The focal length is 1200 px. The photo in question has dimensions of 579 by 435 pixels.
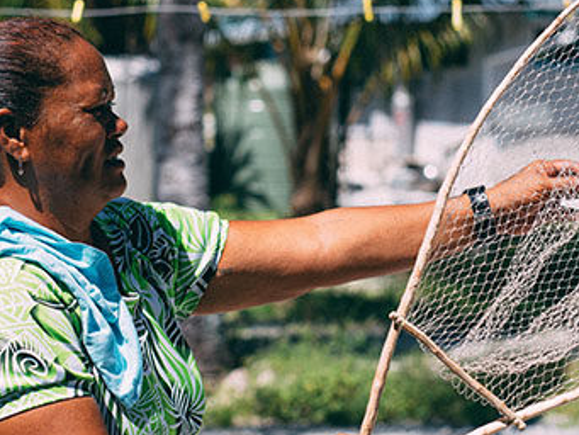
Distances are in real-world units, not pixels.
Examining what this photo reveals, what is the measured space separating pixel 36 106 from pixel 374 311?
29.0 feet

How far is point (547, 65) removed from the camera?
262cm

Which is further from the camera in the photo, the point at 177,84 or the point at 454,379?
the point at 177,84

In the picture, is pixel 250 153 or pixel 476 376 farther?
pixel 250 153

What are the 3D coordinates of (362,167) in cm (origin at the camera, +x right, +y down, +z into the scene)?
(139, -96, 2284)

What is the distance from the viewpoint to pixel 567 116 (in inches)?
113

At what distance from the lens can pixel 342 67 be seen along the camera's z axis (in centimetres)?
1107

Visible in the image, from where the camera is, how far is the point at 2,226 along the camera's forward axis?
1.64 m

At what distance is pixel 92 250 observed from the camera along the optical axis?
1.70m

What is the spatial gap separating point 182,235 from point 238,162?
17369 millimetres

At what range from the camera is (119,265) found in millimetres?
1821

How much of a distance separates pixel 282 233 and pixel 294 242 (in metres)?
0.03

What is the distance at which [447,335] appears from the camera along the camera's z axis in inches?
88.2

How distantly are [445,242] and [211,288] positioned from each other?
418mm

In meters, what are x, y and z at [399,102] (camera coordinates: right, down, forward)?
(2.11, -2.20, 23.00)

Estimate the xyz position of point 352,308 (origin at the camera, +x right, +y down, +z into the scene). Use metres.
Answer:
(0.55, 0.79, 10.52)

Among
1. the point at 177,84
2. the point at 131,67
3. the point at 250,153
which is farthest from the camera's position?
the point at 250,153

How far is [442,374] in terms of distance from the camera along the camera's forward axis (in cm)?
223

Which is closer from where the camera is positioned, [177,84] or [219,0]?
[177,84]

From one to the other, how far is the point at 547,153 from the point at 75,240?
1188mm

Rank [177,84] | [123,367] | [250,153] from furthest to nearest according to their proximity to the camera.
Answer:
[250,153]
[177,84]
[123,367]

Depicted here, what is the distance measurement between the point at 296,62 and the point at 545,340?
9.11 m

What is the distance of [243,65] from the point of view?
14.8 metres
